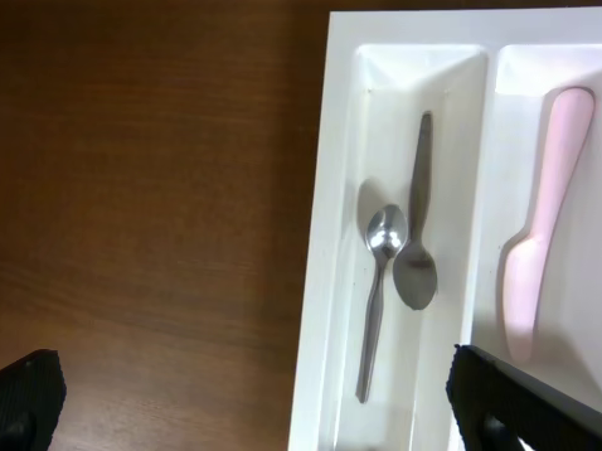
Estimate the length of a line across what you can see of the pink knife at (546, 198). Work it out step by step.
Actual size ≈ 16.7 cm
Edges: (508, 346), (575, 88)
Apparent size = √((575 − 508)² + (346 − 88)²) = 267 px
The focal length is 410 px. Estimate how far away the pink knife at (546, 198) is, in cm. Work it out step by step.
Depth = focal length × actual size ÷ apparent size = 410 × 16.7 ÷ 267 = 25.6 cm
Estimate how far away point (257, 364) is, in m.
0.306
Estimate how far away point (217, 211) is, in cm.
31.4
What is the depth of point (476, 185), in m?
0.236
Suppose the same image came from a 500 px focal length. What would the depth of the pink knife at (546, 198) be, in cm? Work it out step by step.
Depth = focal length × actual size ÷ apparent size = 500 × 16.7 ÷ 267 = 31.3 cm
